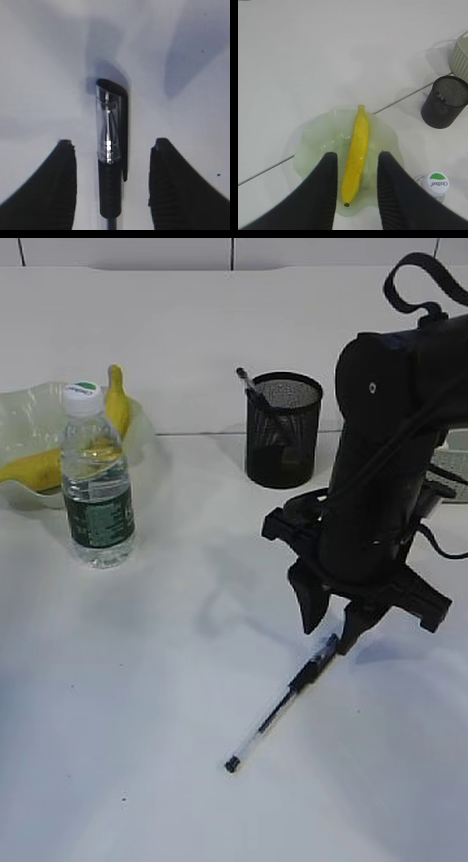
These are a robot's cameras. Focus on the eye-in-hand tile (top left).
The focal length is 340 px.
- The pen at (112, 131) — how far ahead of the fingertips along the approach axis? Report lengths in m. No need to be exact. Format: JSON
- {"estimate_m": 0.02}
